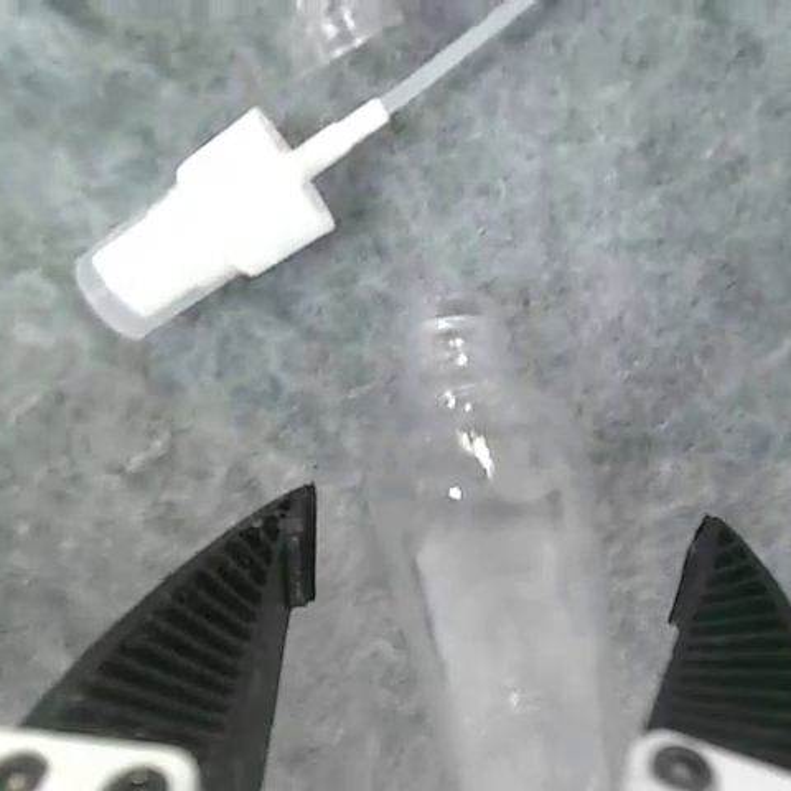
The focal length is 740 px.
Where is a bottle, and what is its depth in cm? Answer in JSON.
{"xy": [478, 495], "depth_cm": 17.0}
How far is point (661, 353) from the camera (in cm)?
16.0
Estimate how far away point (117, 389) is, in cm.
15.3
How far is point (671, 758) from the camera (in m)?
0.074
